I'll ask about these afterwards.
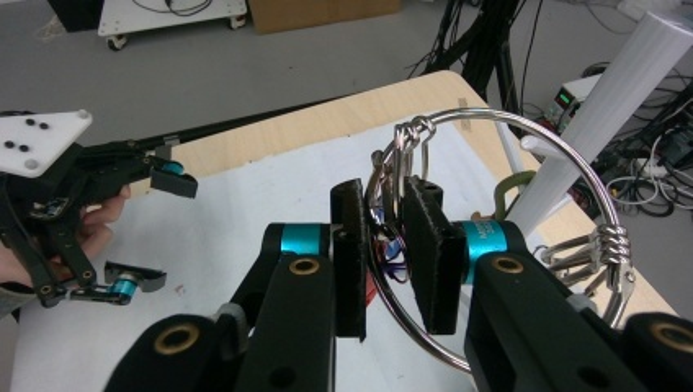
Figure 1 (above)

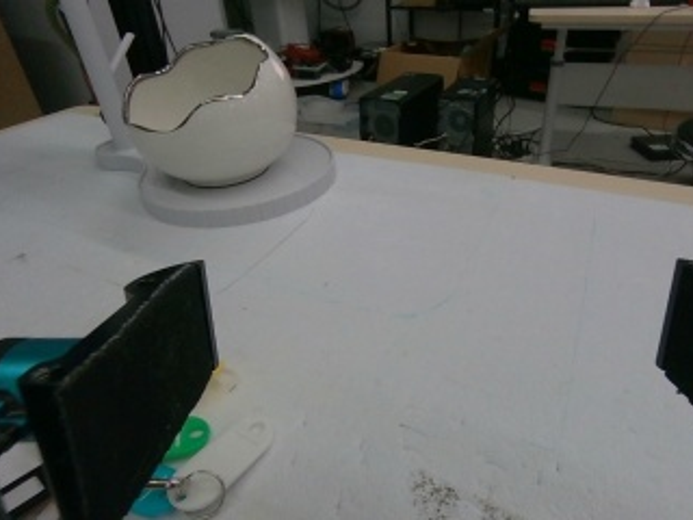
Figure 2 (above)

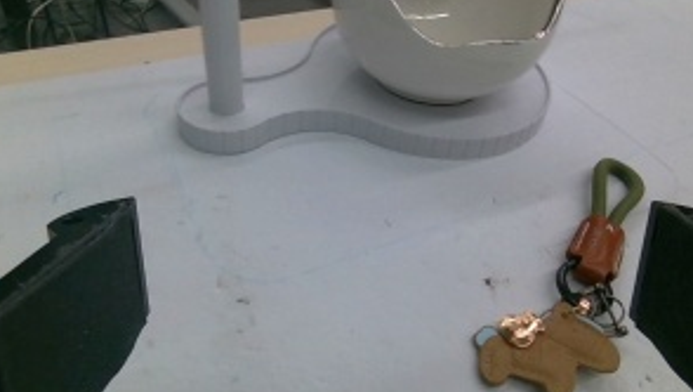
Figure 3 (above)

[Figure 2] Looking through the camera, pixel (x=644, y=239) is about 0.303 meters away.
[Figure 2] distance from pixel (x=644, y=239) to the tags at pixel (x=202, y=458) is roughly 0.297 meters
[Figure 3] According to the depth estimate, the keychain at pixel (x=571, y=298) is 0.232 meters from the camera.
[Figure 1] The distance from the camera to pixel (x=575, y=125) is 0.178 meters.
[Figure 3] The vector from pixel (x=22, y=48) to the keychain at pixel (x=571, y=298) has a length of 1.511 meters.
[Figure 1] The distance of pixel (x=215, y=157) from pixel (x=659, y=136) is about 1.433 meters.
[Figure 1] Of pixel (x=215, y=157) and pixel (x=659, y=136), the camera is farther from pixel (x=659, y=136).
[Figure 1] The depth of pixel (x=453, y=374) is 0.299 meters.
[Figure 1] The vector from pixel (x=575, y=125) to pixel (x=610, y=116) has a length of 0.015 meters.
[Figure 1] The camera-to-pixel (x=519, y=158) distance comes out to 0.238 meters.
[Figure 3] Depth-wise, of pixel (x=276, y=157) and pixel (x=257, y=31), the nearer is pixel (x=276, y=157).
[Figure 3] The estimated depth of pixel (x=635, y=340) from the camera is 0.227 meters.
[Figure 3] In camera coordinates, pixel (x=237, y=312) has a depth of 0.219 meters.
